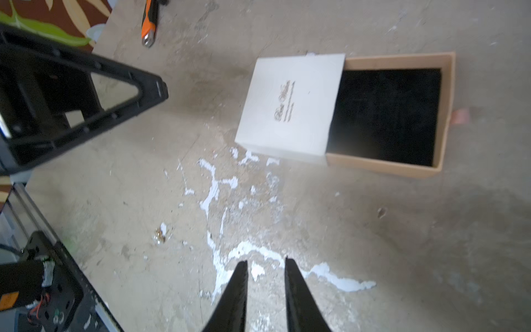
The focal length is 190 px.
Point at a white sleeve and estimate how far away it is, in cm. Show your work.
Location: (289, 106)
Edge pixels: (279, 152), (299, 55)
Apparent size = sqrt((299 - 279)^2 + (152 - 55)^2) = 99 px
Actual size ≈ 9.3 cm
Distance from the camera = focal length * actual size / apparent size = 190 * 9.3 / 99 = 17.8 cm
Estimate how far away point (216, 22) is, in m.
0.303
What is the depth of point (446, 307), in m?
0.134
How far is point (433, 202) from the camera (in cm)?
15.0
